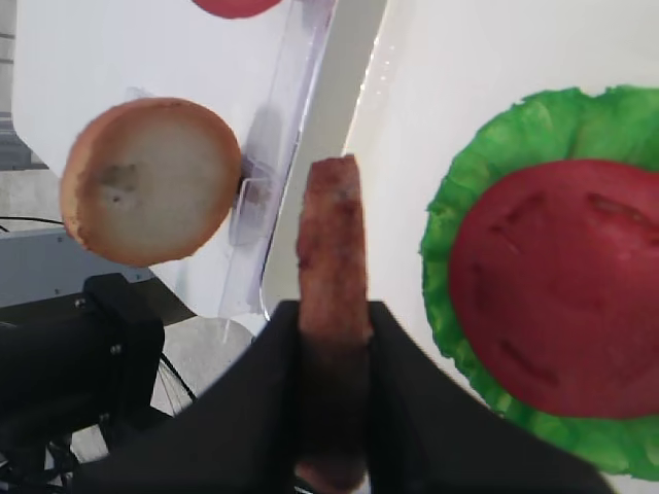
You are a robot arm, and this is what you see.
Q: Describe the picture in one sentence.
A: A dark gripper holds a brown patty on edge above a white surface, with toy-like sandwich ingredients such as a bun piece, lettuce and tomato around it.
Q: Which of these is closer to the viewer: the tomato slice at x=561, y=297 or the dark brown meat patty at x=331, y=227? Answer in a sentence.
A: The dark brown meat patty is closer.
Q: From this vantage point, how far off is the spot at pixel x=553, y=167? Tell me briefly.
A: Maybe 159 mm.
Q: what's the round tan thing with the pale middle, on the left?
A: a piece of bread or bun
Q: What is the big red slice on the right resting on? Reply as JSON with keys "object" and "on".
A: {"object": "big red slice", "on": "green lettuce leaf"}
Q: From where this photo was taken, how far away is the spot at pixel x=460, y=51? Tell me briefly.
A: Somewhere near 207 mm.
